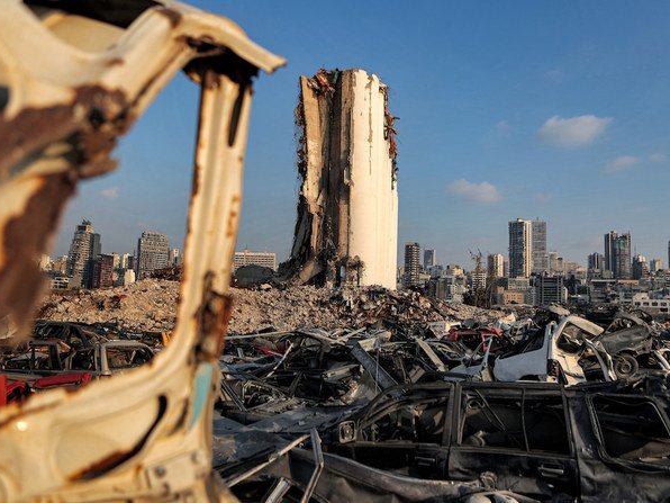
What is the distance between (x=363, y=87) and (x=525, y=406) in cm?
3300

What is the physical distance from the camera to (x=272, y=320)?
86.2 ft

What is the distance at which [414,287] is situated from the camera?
36.7 meters

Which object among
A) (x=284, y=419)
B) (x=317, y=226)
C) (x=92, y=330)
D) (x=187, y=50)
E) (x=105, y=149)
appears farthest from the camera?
(x=317, y=226)

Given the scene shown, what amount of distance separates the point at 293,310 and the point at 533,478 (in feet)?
79.0

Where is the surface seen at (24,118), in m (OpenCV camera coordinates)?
(-0.70, -0.30, 1.19)

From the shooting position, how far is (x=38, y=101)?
1.23 m

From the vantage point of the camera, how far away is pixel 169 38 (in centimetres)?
154

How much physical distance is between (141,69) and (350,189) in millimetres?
33992

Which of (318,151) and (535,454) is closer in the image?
(535,454)

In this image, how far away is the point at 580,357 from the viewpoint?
8.70 m

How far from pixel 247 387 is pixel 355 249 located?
2675cm

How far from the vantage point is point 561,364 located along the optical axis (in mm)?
8193

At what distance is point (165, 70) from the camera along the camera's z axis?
1531 mm

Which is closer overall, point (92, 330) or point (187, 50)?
point (187, 50)

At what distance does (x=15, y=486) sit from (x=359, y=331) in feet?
43.5

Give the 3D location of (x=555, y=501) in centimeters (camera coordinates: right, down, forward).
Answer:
(158, 178, 385)

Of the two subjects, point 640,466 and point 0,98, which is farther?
point 640,466

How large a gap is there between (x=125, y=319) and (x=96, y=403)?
24.9m

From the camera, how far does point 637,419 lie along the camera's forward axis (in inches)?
182

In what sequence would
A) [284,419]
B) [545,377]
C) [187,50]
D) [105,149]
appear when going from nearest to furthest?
[105,149], [187,50], [284,419], [545,377]

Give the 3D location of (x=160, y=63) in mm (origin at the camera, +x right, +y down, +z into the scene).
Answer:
(-495, -531, 1510)

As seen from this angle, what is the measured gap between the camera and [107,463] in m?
1.50
